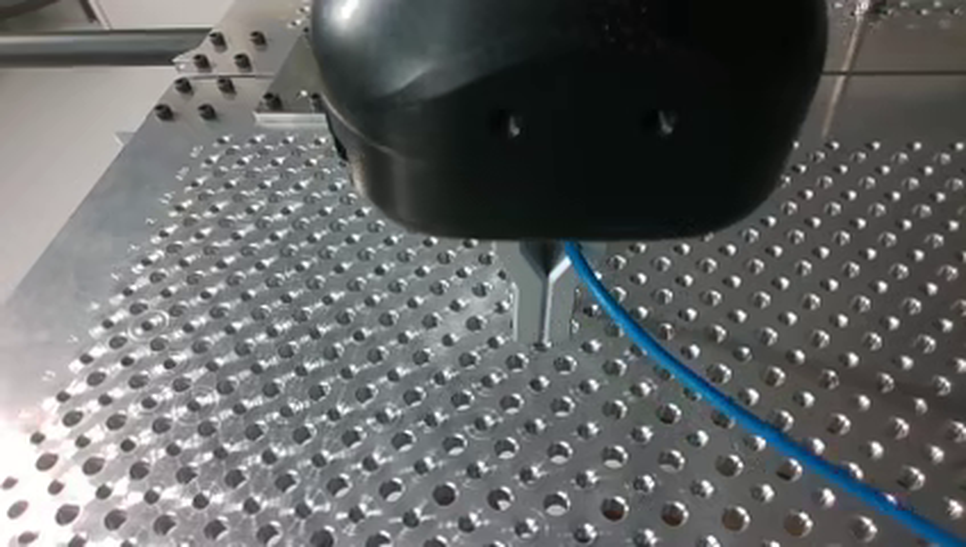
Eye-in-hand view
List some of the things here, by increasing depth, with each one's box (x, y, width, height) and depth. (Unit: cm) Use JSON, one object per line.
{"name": "metal plate", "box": [0, 77, 966, 470], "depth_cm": 30.8}
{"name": "metal plate", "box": [255, 39, 73, 91], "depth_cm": 43.7}
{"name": "metal plate", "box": [175, 0, 135, 75], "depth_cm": 48.8}
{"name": "gray metal pipe", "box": [0, 27, 210, 39], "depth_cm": 57.1}

